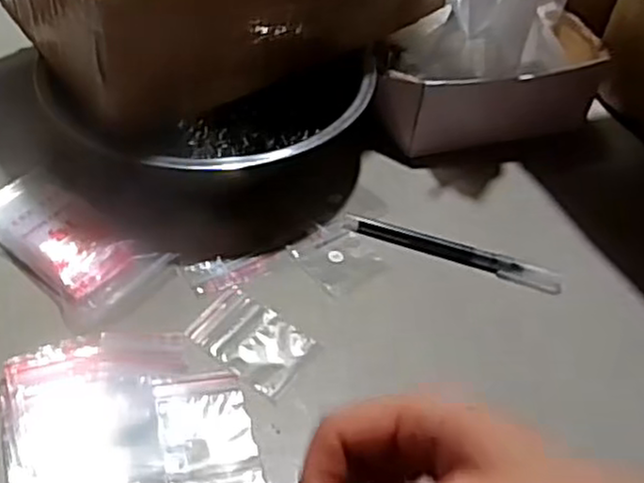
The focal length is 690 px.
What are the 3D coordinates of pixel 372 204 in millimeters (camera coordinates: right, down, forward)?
(33, -29, 517)

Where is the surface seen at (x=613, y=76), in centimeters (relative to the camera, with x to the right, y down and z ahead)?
(23.4, -14.0, 62.1)

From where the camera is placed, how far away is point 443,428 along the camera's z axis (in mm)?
308

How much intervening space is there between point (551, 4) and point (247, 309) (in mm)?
383

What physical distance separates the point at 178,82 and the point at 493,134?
277 mm

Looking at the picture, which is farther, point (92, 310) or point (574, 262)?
point (574, 262)

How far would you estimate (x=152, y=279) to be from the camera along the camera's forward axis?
1.456 ft

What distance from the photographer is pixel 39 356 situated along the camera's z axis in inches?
15.09

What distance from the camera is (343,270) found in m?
0.478

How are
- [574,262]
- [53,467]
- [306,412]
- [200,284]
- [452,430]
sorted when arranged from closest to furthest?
[452,430] → [53,467] → [306,412] → [200,284] → [574,262]

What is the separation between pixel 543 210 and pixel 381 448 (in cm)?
28.8

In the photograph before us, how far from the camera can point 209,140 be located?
512 mm

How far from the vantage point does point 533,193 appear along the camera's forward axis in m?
0.553

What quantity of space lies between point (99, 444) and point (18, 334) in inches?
3.65

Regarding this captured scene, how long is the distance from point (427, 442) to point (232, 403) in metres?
0.134

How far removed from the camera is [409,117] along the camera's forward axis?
0.540 metres

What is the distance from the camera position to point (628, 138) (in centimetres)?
60.4

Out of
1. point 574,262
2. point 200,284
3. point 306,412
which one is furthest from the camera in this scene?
point 574,262

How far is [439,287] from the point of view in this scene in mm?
480

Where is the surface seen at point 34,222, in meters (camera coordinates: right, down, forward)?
(-0.194, -0.012, 0.442)

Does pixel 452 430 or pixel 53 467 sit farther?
pixel 53 467

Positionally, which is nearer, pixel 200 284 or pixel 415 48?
pixel 200 284

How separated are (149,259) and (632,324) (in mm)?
299
